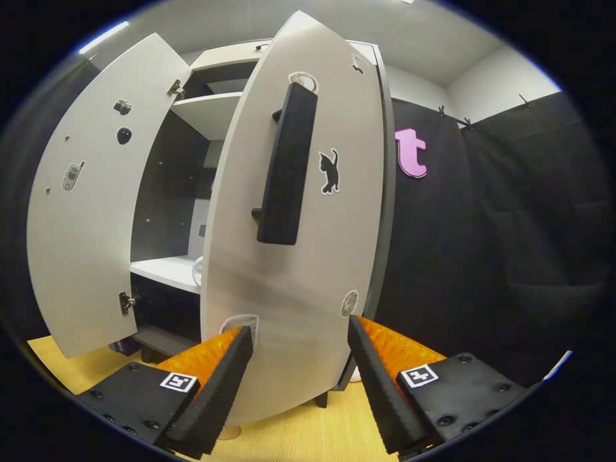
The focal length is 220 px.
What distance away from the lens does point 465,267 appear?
0.807m

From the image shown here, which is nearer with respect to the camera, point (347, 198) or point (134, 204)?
point (347, 198)

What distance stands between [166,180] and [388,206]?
1.694 ft

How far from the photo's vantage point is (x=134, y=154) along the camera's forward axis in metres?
0.285

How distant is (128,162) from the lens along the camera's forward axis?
0.907 ft

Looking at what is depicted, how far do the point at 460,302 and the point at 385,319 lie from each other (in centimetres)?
42.0

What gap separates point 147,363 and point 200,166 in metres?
0.712

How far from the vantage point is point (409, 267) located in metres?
0.809

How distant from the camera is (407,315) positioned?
0.801 m

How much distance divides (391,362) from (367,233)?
0.245 meters

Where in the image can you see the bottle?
(196, 272)

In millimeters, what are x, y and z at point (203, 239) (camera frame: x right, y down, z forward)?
(-329, 32, 617)

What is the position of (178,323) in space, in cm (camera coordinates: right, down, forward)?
(-36.7, 30.1, 47.7)

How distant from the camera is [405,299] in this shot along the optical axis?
80.3 cm

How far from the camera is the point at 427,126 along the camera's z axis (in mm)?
880

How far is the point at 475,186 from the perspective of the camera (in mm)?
829

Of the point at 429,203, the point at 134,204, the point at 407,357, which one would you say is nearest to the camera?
the point at 407,357

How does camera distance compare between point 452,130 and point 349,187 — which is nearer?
point 349,187
